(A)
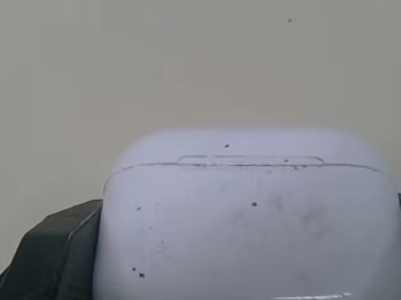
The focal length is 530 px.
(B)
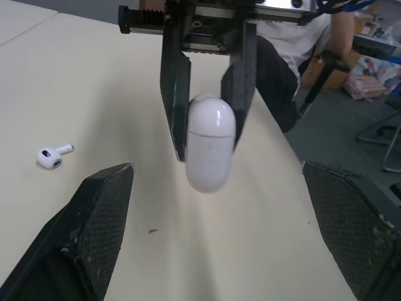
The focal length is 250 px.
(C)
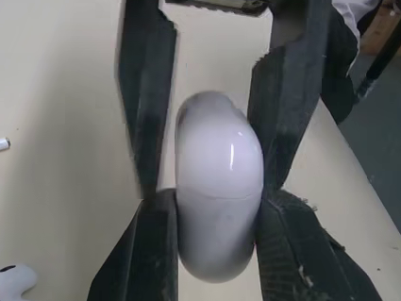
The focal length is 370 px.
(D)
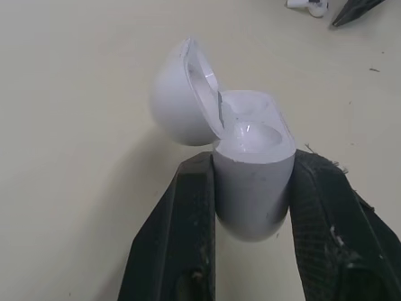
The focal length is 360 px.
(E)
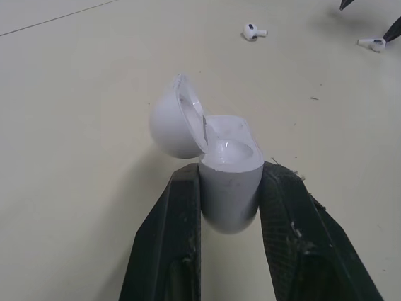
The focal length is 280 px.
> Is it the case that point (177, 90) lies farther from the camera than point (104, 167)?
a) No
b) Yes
a) No
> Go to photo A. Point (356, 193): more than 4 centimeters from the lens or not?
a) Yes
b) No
a) Yes
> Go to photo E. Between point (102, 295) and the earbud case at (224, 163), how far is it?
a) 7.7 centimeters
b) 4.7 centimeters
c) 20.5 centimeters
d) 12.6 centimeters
a) 7.7 centimeters
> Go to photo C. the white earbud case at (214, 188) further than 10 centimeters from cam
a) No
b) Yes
a) No
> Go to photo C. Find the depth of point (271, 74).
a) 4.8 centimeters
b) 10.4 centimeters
b) 10.4 centimeters
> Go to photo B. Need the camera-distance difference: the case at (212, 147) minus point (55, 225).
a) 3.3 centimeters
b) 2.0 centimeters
a) 3.3 centimeters
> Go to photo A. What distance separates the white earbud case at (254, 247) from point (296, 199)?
1.1 centimeters
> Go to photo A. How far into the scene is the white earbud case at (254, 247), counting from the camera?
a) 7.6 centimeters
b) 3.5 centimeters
a) 7.6 centimeters
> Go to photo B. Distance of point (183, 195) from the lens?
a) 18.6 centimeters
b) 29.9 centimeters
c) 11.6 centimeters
a) 18.6 centimeters
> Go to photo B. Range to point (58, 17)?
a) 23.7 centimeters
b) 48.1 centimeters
b) 48.1 centimeters
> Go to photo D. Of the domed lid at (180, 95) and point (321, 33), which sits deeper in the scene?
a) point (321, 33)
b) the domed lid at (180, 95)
a) point (321, 33)
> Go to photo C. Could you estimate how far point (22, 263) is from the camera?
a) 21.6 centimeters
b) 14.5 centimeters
b) 14.5 centimeters
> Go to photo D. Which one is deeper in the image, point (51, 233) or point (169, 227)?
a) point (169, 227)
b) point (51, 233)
b) point (51, 233)
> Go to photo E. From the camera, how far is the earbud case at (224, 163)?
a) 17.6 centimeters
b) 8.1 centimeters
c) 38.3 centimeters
b) 8.1 centimeters
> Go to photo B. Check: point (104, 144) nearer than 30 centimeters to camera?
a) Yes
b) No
a) Yes
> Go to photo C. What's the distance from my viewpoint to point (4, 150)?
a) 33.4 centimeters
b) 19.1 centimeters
b) 19.1 centimeters
